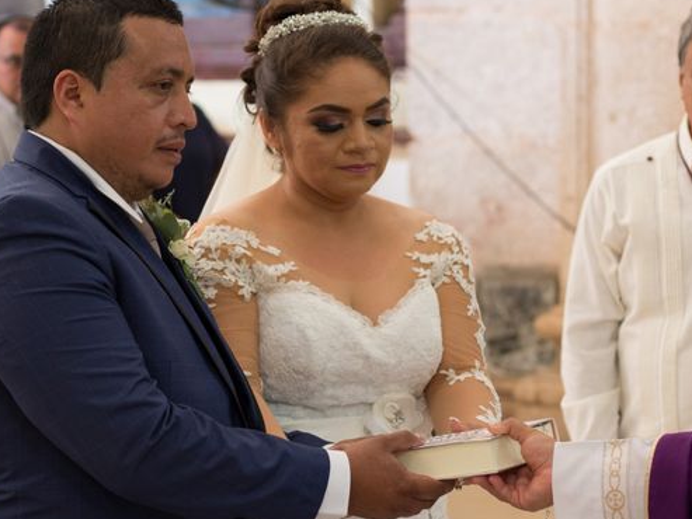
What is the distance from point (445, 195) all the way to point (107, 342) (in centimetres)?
638

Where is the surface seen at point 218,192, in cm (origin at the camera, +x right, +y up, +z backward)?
(-35, 18, -422)

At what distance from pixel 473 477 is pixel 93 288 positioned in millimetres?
975

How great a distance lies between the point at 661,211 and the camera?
14.3 feet

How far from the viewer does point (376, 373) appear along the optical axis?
3340mm

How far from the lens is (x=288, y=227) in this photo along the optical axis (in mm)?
3421

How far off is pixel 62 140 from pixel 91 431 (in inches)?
21.8

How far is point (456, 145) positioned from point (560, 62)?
781mm

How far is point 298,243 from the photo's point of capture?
11.2ft

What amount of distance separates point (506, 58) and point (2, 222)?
6.28 metres

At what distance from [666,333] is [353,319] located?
132cm

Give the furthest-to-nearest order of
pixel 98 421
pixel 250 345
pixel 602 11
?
pixel 602 11
pixel 250 345
pixel 98 421

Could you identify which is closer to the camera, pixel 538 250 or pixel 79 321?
pixel 79 321

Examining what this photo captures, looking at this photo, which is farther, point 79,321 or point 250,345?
point 250,345

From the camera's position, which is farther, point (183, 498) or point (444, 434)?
point (444, 434)

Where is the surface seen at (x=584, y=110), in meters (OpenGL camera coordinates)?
(1.28, 0.80, -8.30)

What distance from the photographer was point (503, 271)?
8.71 meters

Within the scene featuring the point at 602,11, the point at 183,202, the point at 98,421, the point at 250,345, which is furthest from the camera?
the point at 602,11

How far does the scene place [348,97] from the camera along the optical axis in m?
3.36

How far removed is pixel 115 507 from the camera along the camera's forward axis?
261 centimetres

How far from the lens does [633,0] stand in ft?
26.2

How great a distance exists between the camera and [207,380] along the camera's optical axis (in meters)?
2.73

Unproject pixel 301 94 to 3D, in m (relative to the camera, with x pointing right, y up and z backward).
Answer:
(-0.10, 0.36, -3.39)
